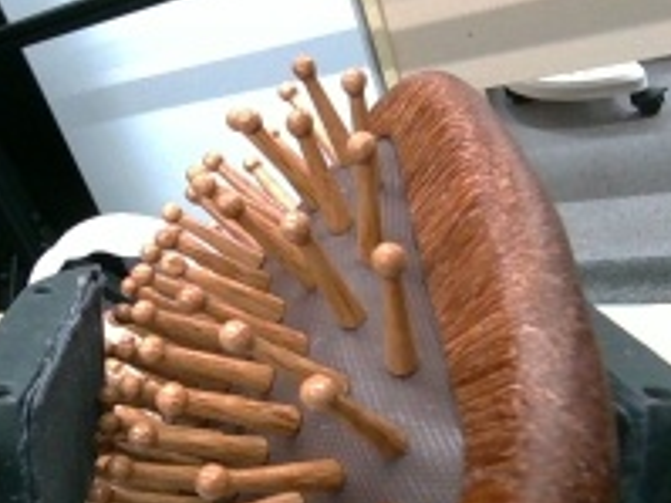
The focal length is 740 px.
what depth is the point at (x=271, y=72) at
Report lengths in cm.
138.4
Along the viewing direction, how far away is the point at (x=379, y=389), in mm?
90
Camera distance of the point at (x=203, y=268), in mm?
121
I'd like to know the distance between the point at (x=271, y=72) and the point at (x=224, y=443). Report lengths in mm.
1344
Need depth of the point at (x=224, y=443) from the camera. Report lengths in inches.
3.7
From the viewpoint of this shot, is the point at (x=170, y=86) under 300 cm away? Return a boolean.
true
